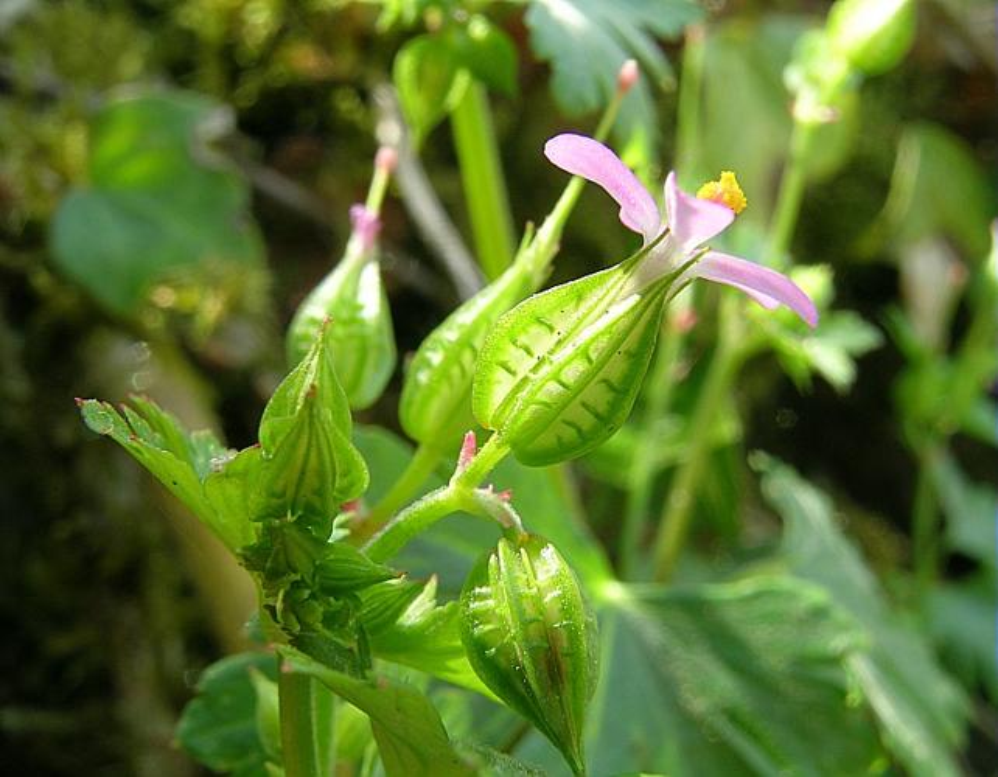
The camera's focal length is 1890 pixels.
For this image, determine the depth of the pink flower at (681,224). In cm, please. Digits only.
5.1

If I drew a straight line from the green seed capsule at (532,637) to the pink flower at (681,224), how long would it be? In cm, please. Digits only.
1.2

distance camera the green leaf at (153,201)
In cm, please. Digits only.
9.9

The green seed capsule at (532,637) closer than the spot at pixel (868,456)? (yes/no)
yes

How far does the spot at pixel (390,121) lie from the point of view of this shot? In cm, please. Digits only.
10.1

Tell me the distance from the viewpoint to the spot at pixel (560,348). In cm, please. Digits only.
5.3

